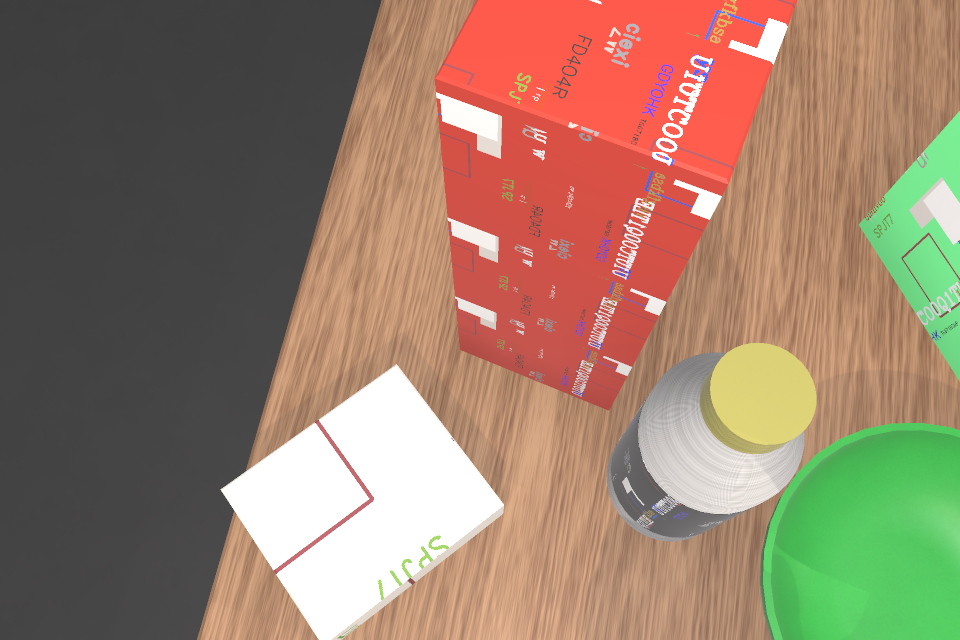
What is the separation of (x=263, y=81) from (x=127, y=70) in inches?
7.55

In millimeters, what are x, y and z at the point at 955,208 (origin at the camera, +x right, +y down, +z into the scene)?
(193, -45, 353)

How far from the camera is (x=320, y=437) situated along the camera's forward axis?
35.9 centimetres

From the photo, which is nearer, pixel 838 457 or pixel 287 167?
pixel 838 457

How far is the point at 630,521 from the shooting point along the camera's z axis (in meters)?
0.366

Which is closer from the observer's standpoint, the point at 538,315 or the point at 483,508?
the point at 538,315

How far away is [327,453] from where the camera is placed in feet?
1.171

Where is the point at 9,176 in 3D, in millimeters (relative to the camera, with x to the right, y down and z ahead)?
(-623, -190, 1154)

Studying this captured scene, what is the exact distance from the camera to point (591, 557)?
1.210 feet

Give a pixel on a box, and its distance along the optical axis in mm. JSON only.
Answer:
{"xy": [589, 169], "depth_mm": 216}

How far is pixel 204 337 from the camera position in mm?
1073

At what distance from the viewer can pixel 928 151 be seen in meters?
0.356

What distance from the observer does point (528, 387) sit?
395mm

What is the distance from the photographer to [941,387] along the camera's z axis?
0.393m

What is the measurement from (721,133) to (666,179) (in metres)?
0.016

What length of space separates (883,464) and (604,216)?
0.208 meters

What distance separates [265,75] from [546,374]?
3.147 feet

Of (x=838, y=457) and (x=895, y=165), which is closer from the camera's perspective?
(x=838, y=457)
